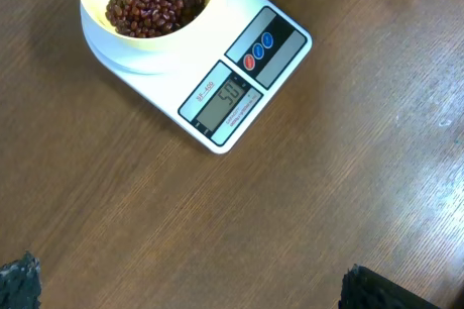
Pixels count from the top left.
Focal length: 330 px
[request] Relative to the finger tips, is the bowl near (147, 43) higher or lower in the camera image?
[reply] Higher
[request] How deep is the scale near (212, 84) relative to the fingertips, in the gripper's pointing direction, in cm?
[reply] 25.0
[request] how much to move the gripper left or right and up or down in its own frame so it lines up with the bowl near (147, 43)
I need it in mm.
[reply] 39 left and 43 up
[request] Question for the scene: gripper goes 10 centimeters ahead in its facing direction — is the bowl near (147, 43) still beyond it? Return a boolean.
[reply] True
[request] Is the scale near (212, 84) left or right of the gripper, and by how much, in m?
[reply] 0.016 right
